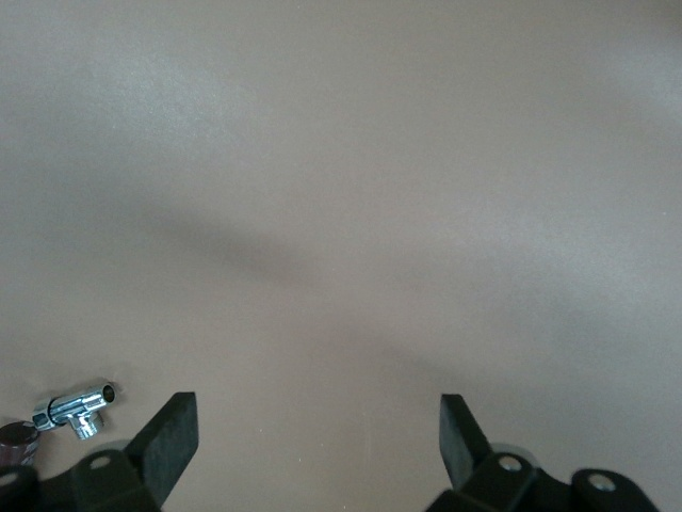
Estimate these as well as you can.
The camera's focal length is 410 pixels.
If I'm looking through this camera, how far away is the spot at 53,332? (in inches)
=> The spot at 53,332 sits about 13.1 in away.
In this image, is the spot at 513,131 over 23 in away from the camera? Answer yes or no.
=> no
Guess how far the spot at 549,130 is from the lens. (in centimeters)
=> Looks like 30.3 cm.
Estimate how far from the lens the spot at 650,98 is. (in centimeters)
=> 29.9 cm or so.
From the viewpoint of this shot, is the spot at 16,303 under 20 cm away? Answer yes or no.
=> no
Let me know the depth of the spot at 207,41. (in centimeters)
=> Around 29.5 cm.
